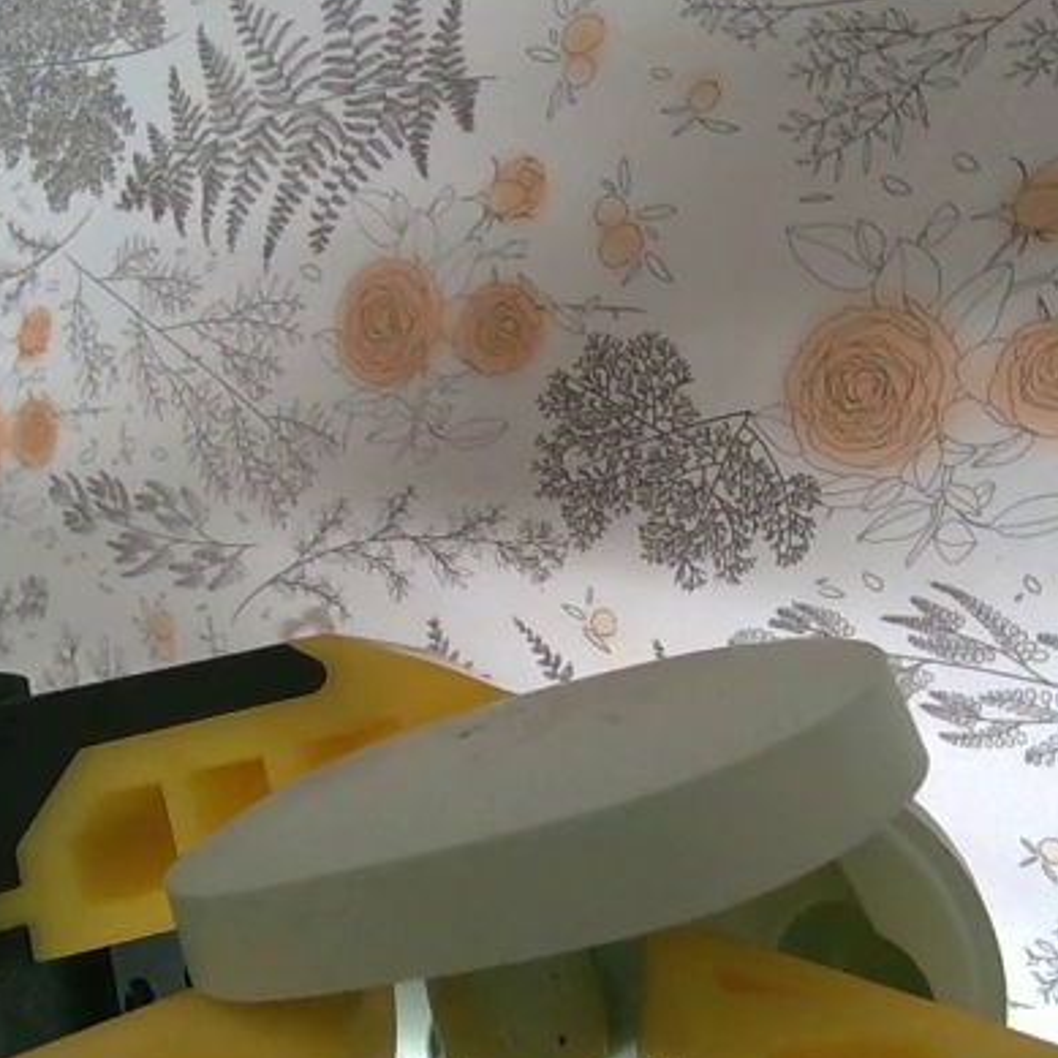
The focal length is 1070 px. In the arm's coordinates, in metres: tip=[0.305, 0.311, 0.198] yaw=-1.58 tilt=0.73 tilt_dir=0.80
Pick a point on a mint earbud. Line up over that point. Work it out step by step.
Mint earbud: at (523, 1051)
Where the gripper would land: (516, 977)
Offset right in the picture: about 0.003 m
Offset up in the picture: about -0.005 m
Picture right, in the arm's axes = (cos(yaw), sin(yaw)) = (cos(-1.58), sin(-1.58)) = (-0.009, -1.000)
Picture up, in the arm's axes = (-sin(yaw), cos(yaw)) = (1.000, -0.009)
Move = offset right * picture right + offset up * picture up = 0.003 * (-0.009, -1.000) + (-0.005) * (1.000, -0.009) = (-0.005, -0.003) m
Goal = tip + move = (0.305, 0.311) + (-0.005, -0.003) = (0.300, 0.308) m
Length of the move = sqrt((-0.005)^2 + (-0.003)^2) = 0.006 m
Already lined up (within 0.02 m)? 0.006 < 0.02, so yes
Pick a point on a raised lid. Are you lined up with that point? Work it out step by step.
Raised lid: at (550, 806)
Where the gripper would land: (516, 977)
Offset right in the picture: about 0.015 m
Offset up in the picture: about 0.019 m
Picture right, in the arm's axes = (cos(yaw), sin(yaw)) = (cos(-1.58), sin(-1.58)) = (-0.009, -1.000)
Picture up, in the arm's axes = (-sin(yaw), cos(yaw)) = (1.000, -0.009)
Move = offset right * picture right + offset up * picture up = 0.015 * (-0.009, -1.000) + 0.019 * (1.000, -0.009) = (0.019, -0.015) m
Goal = tip + move = (0.305, 0.311) + (0.019, -0.015) = (0.324, 0.296) m
Length of the move = sqrt(0.019^2 + (-0.015)^2) = 0.024 m
Lined up (within 0.02 m)? 0.024 >= 0.02, so no
